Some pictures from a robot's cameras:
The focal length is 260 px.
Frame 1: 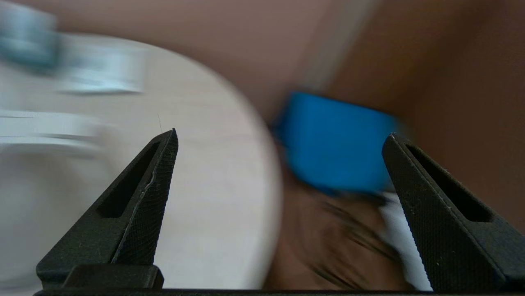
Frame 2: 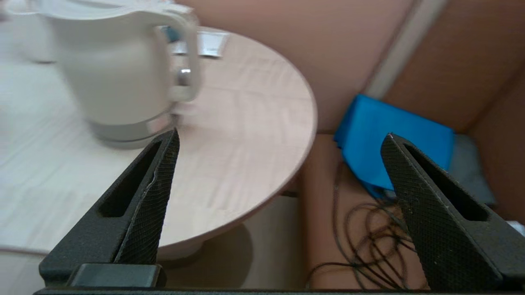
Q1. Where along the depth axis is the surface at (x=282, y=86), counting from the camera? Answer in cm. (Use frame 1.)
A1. 82.0

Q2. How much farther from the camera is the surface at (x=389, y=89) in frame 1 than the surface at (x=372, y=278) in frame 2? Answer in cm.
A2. 25.1

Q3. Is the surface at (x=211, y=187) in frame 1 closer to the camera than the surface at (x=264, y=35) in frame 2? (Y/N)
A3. Y.

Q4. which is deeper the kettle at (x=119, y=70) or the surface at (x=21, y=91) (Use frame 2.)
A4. surface at (x=21, y=91)

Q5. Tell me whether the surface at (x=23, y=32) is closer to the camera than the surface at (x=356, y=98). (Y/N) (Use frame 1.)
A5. Y.

